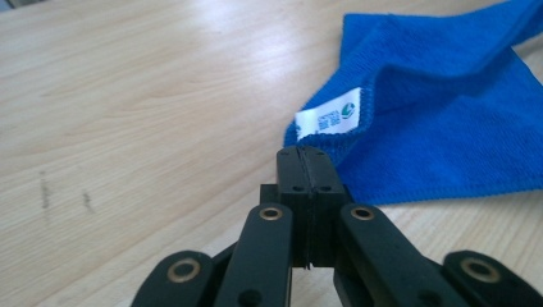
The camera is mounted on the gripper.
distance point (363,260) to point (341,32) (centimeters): 24
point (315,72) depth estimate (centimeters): 22
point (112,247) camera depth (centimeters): 14
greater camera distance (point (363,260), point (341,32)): point (341,32)
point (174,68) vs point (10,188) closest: point (10,188)
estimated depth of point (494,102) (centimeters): 19
